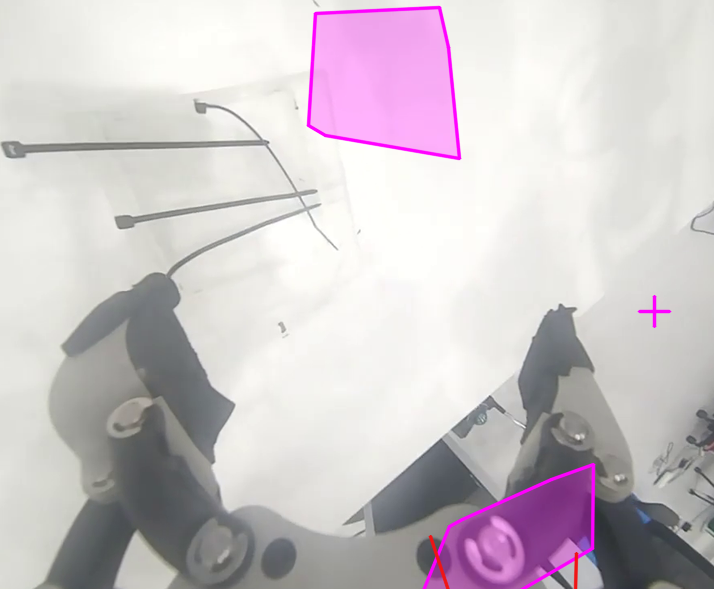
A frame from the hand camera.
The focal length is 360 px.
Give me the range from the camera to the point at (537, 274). 31.0 centimeters
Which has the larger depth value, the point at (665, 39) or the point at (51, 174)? The point at (665, 39)
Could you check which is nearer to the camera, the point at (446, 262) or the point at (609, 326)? The point at (446, 262)
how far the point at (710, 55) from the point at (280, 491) 49.9 centimeters
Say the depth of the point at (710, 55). 29.5 centimeters
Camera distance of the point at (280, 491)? 28.4 centimeters
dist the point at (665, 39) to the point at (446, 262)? 23.6 centimeters
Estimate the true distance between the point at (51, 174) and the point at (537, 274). 32.8 centimeters
